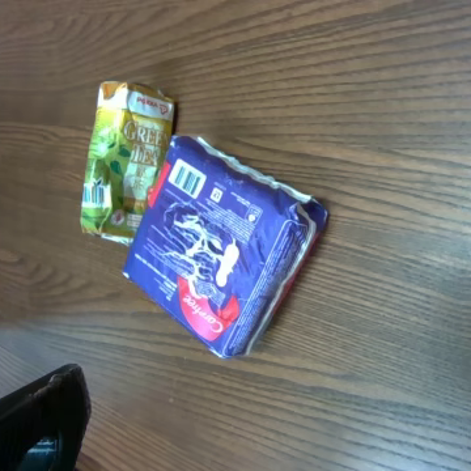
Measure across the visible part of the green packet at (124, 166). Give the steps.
Physical span: about 13.5 cm
Endpoints: (112, 240), (139, 85)
Span in pixels = sqrt((139 - 112)^2 + (240 - 85)^2) = 157 px
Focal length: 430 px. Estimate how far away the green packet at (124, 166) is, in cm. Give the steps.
Depth = focal length * physical span / span in pixels = 430 * 13.5 / 157 = 37.0 cm
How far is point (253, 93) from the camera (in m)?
0.36
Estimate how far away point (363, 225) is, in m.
0.31
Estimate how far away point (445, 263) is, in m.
0.28
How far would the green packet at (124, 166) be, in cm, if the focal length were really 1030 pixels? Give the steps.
Depth = focal length * physical span / span in pixels = 1030 * 13.5 / 157 = 88.6 cm
